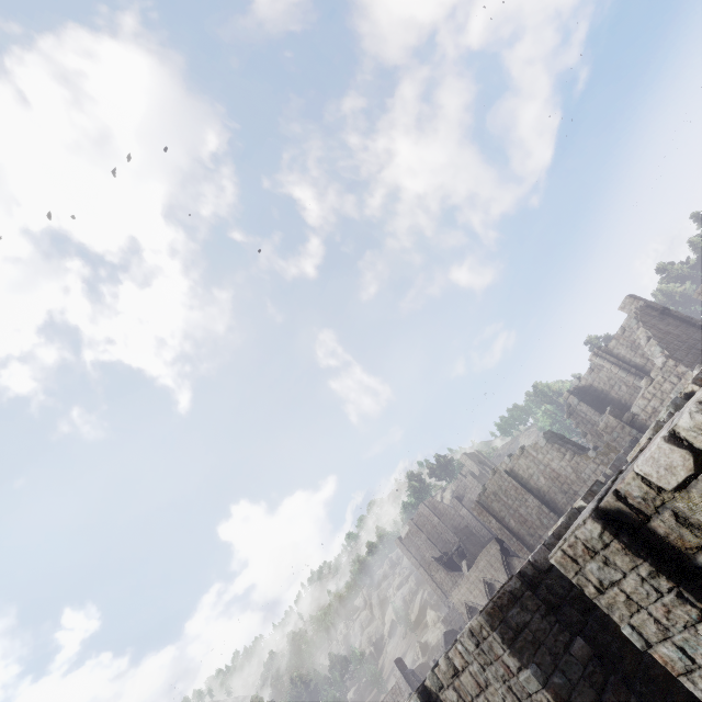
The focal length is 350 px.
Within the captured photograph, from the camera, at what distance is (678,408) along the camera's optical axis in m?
6.86

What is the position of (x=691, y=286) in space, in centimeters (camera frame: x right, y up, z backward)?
(7623, 1436, -7856)

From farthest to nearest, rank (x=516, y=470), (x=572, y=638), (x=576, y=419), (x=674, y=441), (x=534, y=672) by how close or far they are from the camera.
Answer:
1. (x=576, y=419)
2. (x=516, y=470)
3. (x=572, y=638)
4. (x=534, y=672)
5. (x=674, y=441)

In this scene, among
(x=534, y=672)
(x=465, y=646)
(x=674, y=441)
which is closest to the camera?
(x=674, y=441)

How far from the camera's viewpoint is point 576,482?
2514 centimetres

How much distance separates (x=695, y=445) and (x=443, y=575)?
54.1m

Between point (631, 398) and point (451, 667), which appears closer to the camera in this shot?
point (451, 667)

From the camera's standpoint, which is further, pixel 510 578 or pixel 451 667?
pixel 451 667

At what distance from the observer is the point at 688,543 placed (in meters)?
4.02

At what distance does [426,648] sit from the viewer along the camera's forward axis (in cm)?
7475

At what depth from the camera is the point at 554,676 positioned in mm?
6199

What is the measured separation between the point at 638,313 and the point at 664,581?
28.2 m

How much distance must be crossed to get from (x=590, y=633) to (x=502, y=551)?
29071 mm

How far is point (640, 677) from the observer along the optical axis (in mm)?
6613

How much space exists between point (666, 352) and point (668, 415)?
18.3 meters

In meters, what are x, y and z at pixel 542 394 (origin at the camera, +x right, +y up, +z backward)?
(36.06, -8.16, -66.12)

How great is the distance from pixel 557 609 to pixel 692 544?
4.73 m

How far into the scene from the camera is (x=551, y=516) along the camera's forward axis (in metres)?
26.8

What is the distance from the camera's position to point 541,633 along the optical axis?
6727mm

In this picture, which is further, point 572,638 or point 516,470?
point 516,470

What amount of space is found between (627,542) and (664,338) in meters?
24.4

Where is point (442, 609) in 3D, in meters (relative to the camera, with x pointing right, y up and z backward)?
(19.99, -56.39, -76.62)

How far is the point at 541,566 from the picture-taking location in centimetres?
808
